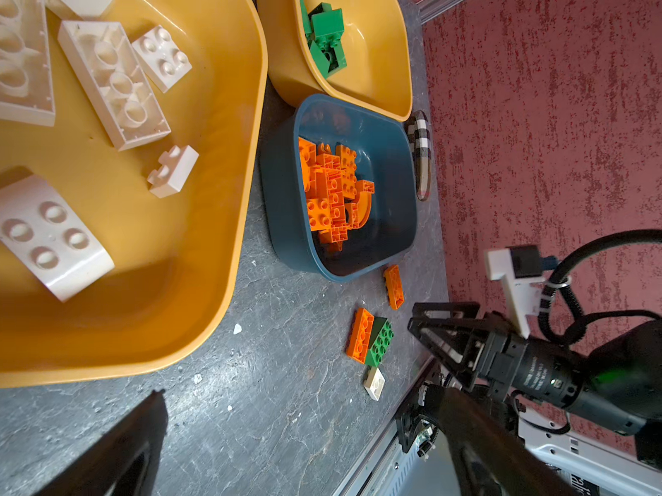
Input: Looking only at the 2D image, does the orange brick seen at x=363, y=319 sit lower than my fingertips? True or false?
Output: False
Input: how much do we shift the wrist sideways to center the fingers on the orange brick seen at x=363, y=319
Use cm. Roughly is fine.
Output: 8 cm to the right
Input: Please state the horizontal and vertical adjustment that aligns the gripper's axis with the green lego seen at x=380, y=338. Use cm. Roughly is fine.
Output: 11 cm to the right; 21 cm down
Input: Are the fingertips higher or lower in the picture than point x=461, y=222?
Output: Lower
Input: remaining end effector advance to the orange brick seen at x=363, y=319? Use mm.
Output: 240 mm
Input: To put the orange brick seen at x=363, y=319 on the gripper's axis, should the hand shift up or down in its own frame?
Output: Down
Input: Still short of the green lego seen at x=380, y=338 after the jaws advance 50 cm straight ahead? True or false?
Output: False
